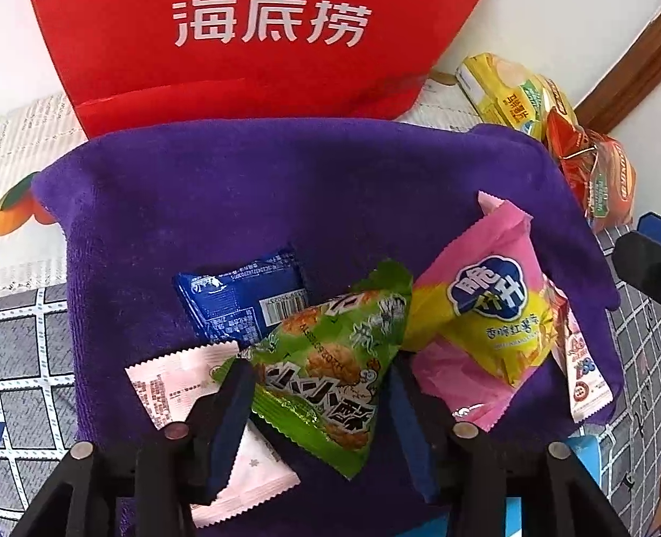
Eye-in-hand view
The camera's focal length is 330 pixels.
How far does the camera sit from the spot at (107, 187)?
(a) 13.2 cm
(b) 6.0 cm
a
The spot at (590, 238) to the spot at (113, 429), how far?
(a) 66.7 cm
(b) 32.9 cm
b
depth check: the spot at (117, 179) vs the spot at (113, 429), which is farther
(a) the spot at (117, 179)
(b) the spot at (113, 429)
a
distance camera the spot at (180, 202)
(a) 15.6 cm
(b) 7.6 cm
a
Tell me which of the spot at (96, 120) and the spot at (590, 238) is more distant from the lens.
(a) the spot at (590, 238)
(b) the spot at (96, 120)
a
